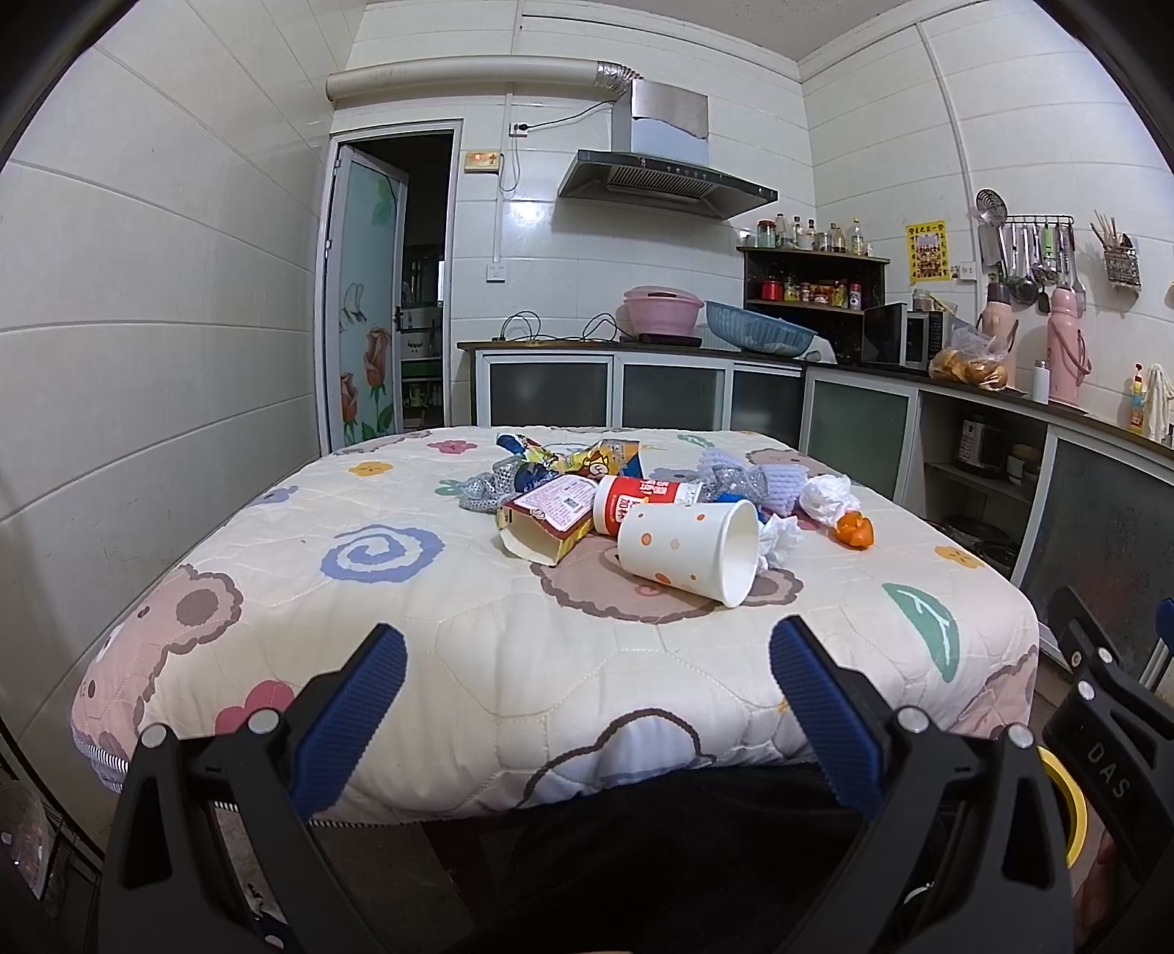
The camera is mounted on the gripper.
Query: With +z pointing forward from the camera, does the paper cup at (698, 548) have the lesser z coordinate compared with the steel range hood at (613, 177)?
1. no
2. yes
Result: 2
Query: Would the steel range hood at (613, 177) lead if the steel range hood at (613, 177) and the paper cup at (698, 548) got reeled in toward the camera together?
1. no
2. yes
Result: 1
Query: In OpenGL-style texture coordinates with v = 0 at the bottom of the image, which has the smaller v, the paper cup at (698, 548) or the steel range hood at (613, 177)?
1. the steel range hood
2. the paper cup
Result: 2
